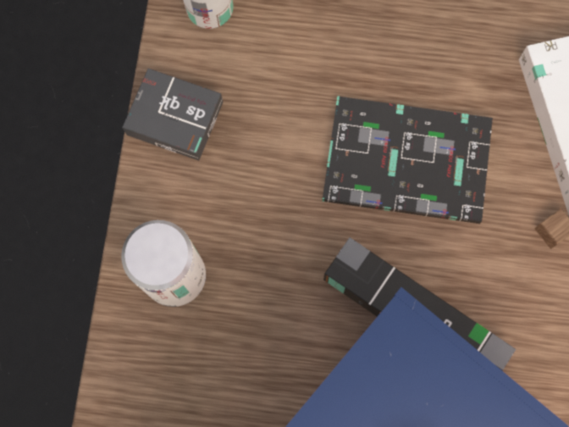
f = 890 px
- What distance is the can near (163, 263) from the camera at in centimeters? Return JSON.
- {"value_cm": 82.4}
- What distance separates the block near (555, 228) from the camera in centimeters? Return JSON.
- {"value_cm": 92.0}
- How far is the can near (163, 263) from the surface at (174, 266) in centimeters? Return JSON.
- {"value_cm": 1.0}
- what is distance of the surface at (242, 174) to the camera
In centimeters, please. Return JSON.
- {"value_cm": 96.9}
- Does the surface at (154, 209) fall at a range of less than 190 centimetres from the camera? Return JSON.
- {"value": true}
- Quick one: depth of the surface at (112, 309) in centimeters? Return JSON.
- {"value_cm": 93.8}
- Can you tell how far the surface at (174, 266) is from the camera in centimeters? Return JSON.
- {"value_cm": 82.3}
